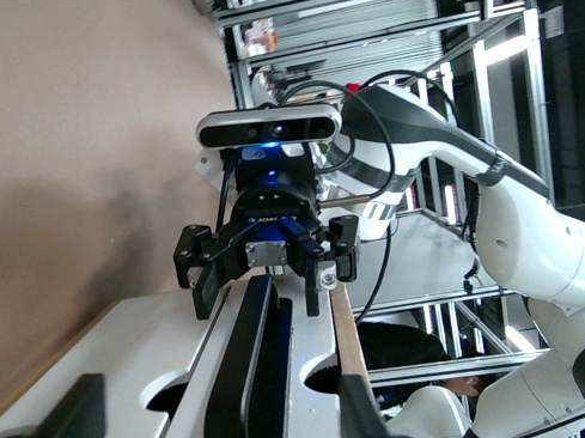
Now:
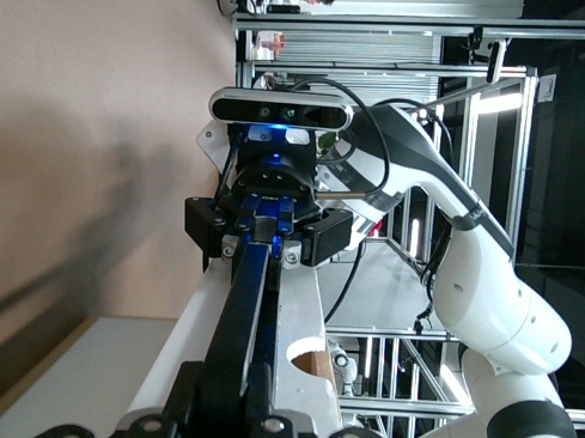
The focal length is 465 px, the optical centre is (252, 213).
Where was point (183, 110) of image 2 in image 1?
[177, 107]
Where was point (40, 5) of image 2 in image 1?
out of view
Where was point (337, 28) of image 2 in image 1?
[322, 2]
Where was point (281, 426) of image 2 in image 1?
on the gripper
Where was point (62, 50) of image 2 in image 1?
[32, 51]
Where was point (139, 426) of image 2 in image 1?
on the gripper
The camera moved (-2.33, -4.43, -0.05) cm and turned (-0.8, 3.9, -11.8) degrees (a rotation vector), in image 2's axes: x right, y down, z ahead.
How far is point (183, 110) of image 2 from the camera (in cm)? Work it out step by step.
In image 1: (177, 107)
Lens distortion: small
Corrected for the turn = (177, 107) rotated by (0.8, -3.9, 11.8) degrees = (168, 82)
Disparity in y = 82 − 110 = -28 px
Pixels from centre = 82 − 213 = -131 px
Depth = (focal length × move down − pixels from centre × move ahead) ÷ disparity = (465 × (-4.43) − (-131) × (-0.05)) ÷ (-28) = (-2059.95 − 6.55) ÷ (-28) = -2066.5 ÷ (-28) = 73.8 cm
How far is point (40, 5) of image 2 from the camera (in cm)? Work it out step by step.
In image 1: out of view, so can't triangulate
Depth ≈ 31.2 cm
